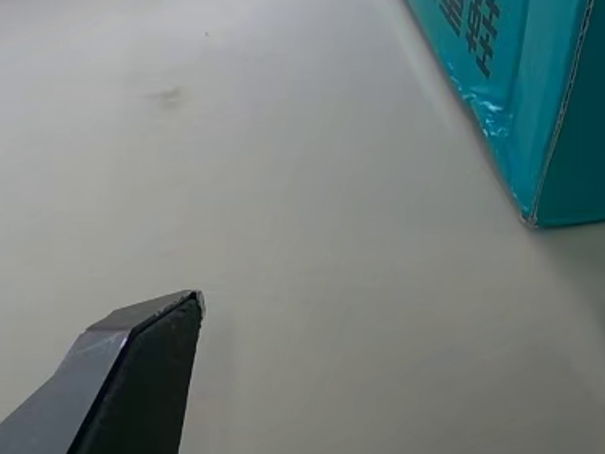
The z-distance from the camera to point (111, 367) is 72 mm.
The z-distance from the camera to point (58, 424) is 65 mm.
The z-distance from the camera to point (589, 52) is 99 mm.
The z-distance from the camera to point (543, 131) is 113 mm.
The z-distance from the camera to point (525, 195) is 131 mm.
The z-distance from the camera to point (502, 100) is 133 mm.
